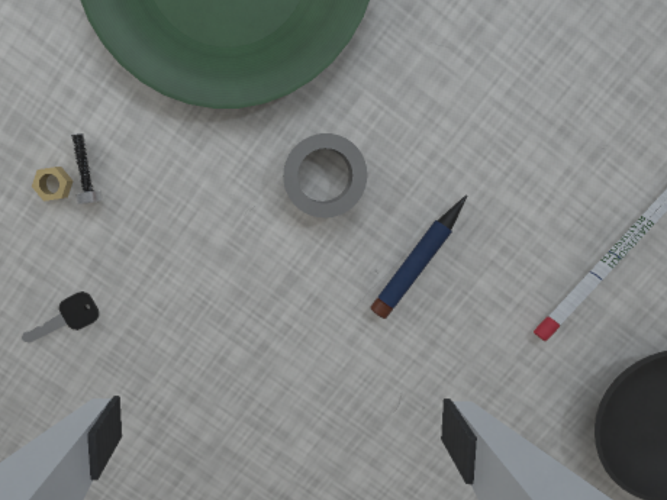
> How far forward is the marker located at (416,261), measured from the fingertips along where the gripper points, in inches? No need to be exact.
8 inches
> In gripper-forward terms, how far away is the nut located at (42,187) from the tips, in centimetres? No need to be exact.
20 centimetres
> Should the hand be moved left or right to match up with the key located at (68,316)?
left
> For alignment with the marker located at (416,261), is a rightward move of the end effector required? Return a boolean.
true
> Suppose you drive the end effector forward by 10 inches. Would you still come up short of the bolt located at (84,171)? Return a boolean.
false
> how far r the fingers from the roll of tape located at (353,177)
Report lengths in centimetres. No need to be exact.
20 centimetres
